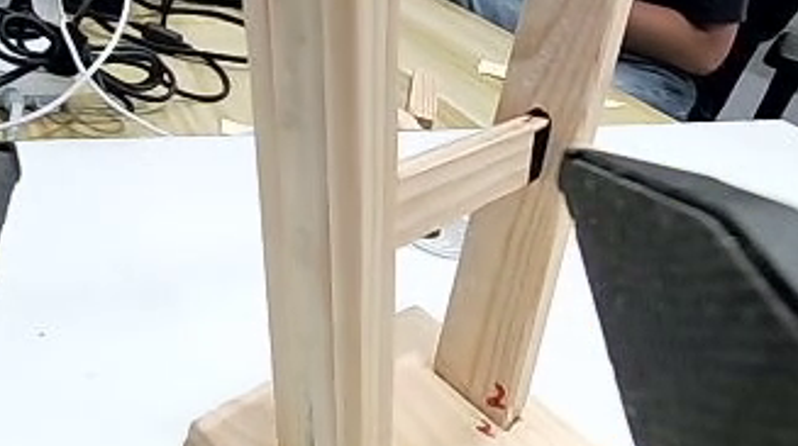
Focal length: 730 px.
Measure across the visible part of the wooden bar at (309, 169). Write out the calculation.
True size ≈ 3.4 cm
Endpoints: (260, 173), (396, 162)
Size in the image = sqrt((396 - 260)^2 + (173 - 162)^2) = 136 px
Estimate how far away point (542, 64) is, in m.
0.232
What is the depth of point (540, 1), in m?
0.229
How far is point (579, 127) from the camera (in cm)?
22.9
